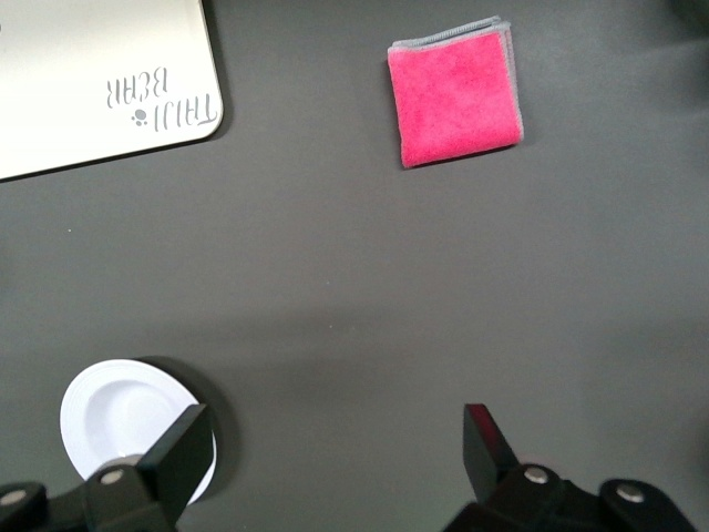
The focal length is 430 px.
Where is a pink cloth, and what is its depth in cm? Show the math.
Position in the image: (455, 90)
Opposite edges: (447, 30), (464, 155)
Apparent size = sqrt((464 - 447)^2 + (155 - 30)^2) = 126 px
True size ≈ 12.3 cm
Depth = focal length * true size / apparent size = 430 * 12.3 / 126 = 42.0 cm
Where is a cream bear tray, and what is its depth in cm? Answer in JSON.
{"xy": [88, 79], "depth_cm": 49.4}
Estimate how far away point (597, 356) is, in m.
0.467
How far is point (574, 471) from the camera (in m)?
0.497
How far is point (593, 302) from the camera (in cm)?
45.7
